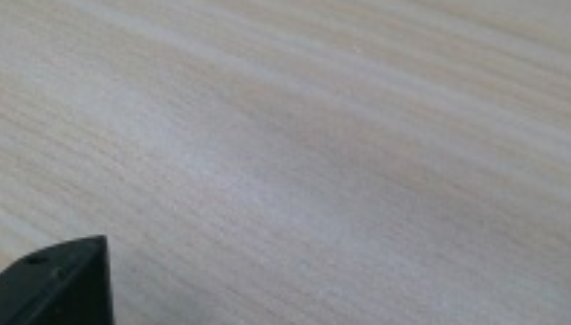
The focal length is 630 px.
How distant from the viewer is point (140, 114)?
0.13 metres

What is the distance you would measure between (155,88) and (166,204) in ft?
0.09

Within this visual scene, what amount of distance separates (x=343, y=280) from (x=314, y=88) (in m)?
0.04

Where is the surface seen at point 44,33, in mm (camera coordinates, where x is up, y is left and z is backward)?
(28, 52, -143)

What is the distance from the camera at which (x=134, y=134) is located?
12.7 centimetres

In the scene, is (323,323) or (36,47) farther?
(36,47)

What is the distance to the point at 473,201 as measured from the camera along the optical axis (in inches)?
4.52

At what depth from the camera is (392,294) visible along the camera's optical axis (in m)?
0.11

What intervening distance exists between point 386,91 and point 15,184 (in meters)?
0.07

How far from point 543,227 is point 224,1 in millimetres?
84

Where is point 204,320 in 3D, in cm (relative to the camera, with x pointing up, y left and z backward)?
(-2.7, 1.4, -10.6)

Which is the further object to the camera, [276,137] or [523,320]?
[276,137]

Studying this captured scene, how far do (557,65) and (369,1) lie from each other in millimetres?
43

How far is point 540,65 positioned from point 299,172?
57 mm

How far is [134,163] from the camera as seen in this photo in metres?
0.12

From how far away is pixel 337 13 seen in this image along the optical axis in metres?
0.14

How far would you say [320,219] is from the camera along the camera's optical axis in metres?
0.12

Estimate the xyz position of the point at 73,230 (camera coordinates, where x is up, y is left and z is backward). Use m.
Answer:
(-0.013, 0.038, -0.116)

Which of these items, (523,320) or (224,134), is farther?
(224,134)

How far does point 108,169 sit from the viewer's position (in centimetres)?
12.3

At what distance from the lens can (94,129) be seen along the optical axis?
128 millimetres
